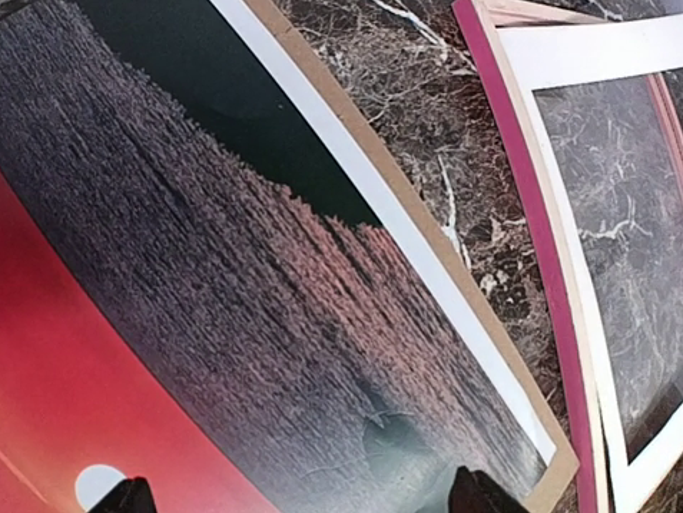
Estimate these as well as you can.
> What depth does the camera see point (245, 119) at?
22.5 cm
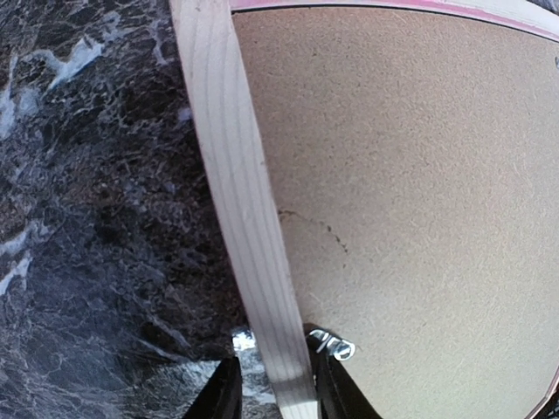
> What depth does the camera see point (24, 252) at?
7.5 cm
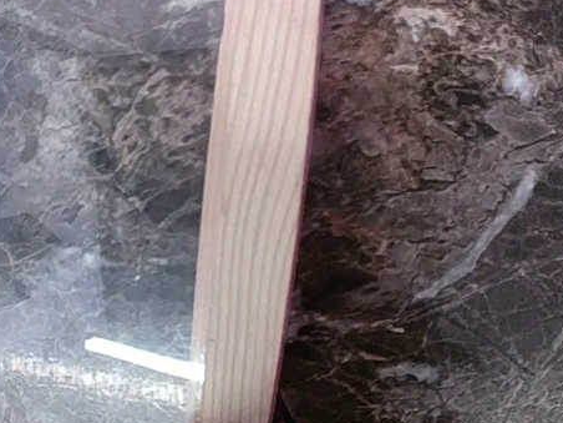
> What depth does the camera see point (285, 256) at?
8.5 cm
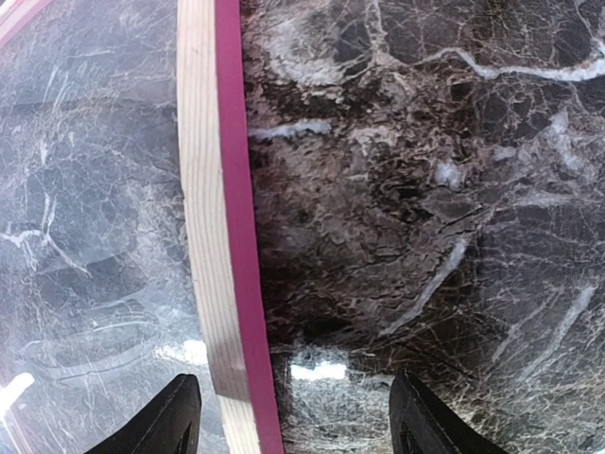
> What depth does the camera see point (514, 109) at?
7.9 cm
